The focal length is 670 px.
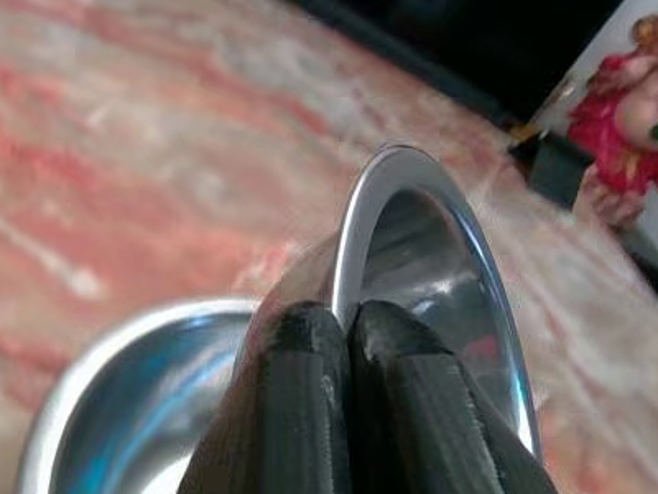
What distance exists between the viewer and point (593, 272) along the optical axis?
2.095 ft

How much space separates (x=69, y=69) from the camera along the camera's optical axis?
394mm

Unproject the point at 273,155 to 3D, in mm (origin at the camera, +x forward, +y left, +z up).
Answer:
(452, 37, 61)

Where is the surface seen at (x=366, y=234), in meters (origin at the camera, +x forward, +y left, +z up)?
(0.113, -0.006, 0.002)

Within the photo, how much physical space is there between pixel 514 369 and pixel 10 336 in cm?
16.3

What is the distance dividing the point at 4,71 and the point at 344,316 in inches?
12.93

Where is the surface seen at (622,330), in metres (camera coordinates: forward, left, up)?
(0.559, -0.240, -0.069)

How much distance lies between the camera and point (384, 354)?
79mm

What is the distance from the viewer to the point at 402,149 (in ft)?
0.459

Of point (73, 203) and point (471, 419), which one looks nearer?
point (471, 419)

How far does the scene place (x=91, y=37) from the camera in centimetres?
44.6

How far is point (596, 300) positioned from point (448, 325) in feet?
1.426

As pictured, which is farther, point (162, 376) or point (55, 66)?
point (55, 66)

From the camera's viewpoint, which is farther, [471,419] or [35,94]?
[35,94]

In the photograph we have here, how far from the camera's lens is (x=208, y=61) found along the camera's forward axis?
52.8 centimetres

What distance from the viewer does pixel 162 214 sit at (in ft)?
1.067

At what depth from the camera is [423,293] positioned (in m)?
0.186

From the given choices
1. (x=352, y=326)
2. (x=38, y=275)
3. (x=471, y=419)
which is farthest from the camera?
(x=38, y=275)

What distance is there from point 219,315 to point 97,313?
6.3 cm

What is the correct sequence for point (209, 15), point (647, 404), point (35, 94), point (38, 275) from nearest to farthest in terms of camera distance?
1. point (38, 275)
2. point (35, 94)
3. point (647, 404)
4. point (209, 15)

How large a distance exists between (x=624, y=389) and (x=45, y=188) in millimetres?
390

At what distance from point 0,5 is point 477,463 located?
44.7 cm

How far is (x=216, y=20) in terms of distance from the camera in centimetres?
62.9
